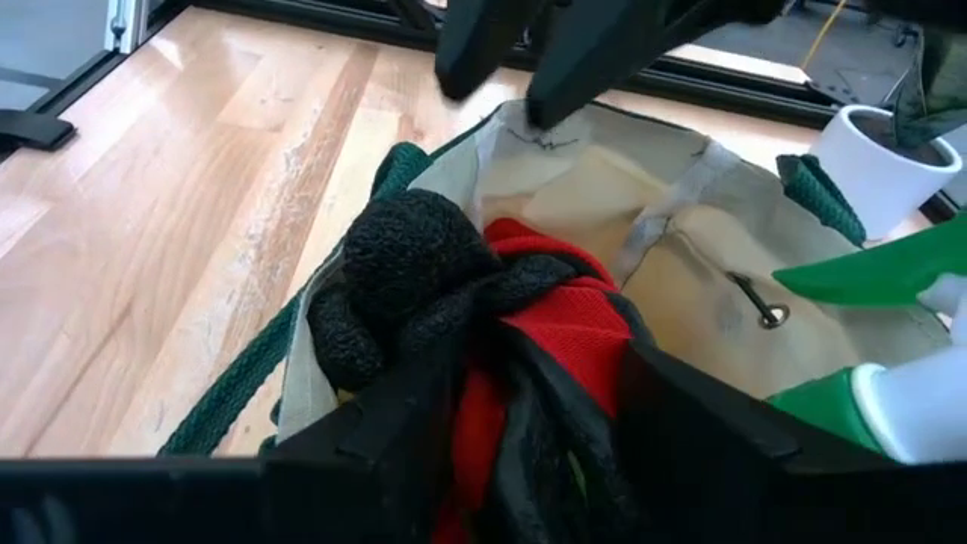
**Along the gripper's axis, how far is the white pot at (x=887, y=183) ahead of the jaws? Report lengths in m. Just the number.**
0.281

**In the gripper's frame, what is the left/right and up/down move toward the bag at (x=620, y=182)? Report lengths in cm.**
4.1 to the right and 2.3 up

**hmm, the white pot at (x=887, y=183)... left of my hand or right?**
right

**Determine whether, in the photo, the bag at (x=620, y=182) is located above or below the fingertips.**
above

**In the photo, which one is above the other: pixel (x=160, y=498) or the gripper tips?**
the gripper tips

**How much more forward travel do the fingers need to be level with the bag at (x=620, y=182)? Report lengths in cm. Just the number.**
9.6

